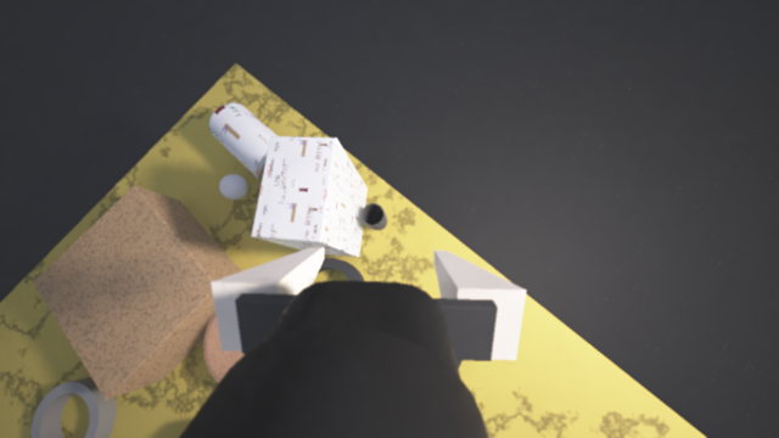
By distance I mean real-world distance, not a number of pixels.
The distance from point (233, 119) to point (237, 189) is 10 cm.
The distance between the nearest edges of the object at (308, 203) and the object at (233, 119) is 6 cm.
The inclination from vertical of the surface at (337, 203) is 0 deg.
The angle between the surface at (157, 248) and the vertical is 90 deg.
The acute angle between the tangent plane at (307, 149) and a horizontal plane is 0 deg.
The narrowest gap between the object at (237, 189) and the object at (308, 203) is 12 cm.
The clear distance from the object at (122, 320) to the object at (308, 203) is 10 cm.
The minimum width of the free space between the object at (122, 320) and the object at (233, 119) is 12 cm.
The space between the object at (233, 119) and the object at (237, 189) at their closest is 2 cm.
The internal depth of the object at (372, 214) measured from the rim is 4 cm.
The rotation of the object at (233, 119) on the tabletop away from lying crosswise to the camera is 42 deg.
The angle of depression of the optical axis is 76 deg.
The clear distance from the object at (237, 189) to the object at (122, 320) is 6 cm.
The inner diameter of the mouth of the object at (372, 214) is 3 cm.
